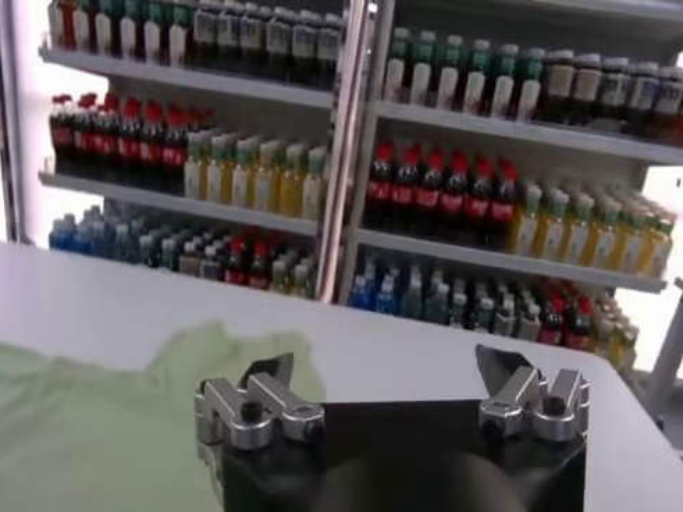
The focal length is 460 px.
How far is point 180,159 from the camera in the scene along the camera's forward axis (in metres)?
1.39

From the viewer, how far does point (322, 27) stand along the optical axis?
1.26 m

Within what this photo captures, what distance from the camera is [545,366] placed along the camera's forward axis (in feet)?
1.80

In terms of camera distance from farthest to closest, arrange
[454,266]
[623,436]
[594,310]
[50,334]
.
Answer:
[454,266], [594,310], [50,334], [623,436]

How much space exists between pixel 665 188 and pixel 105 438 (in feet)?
5.65

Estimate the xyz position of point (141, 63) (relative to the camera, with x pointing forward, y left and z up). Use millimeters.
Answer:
(1351, 564, 544)

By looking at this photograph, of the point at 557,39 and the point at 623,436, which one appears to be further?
the point at 557,39

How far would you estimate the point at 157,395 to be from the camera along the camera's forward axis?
1.381 ft

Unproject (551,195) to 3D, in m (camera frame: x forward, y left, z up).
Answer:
(1.227, -0.578, 0.166)

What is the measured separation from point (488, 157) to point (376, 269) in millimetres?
532

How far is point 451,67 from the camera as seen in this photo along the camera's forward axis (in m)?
1.21

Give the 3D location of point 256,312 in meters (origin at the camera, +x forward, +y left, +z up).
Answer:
(0.596, 0.107, -0.072)

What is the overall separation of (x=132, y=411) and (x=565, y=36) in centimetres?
154.0

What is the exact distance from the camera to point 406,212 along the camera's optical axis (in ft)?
4.32

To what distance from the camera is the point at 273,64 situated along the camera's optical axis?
4.272ft

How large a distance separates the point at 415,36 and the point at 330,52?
0.23 meters

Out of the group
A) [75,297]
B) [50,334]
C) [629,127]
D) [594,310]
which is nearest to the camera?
[50,334]

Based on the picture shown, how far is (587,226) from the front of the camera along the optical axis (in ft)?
4.00

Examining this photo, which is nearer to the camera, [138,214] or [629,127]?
[629,127]

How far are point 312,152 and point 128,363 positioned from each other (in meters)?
0.96

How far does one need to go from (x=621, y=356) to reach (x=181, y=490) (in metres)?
1.32

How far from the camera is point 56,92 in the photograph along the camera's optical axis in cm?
208.0
